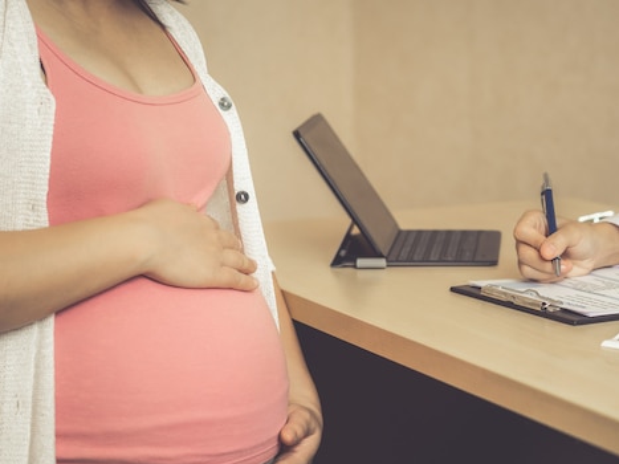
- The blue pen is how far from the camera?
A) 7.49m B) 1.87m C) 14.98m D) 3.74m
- B) 1.87m
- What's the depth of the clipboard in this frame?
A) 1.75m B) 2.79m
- A) 1.75m
